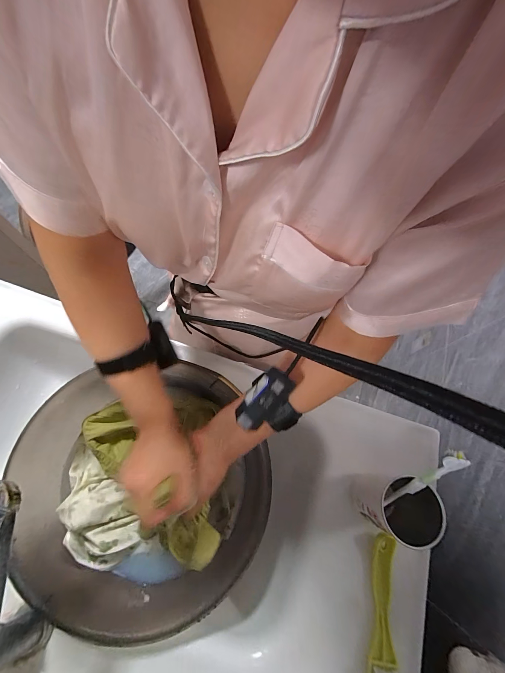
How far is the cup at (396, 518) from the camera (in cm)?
39.0
